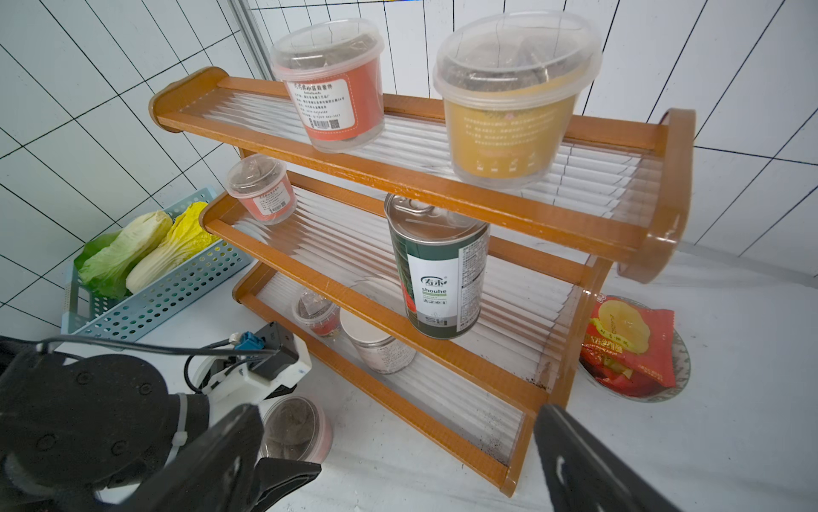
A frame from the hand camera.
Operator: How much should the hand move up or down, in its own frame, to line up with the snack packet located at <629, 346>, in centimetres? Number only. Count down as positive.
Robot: 14.3
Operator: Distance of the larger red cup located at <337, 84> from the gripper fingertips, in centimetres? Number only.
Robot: 18.6
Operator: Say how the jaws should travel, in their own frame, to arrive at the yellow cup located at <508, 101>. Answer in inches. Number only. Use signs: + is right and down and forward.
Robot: (1.9, -3.5, 3.3)
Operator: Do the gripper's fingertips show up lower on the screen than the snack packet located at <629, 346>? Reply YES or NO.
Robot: YES
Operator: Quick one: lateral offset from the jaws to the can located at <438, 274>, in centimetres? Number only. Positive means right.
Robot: 2.7
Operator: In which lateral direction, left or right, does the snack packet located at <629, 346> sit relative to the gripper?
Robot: right
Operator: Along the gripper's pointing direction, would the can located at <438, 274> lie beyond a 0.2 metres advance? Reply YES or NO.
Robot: NO
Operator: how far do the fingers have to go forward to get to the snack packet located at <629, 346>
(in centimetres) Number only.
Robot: 18.8
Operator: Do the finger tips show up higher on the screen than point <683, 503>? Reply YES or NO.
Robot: YES
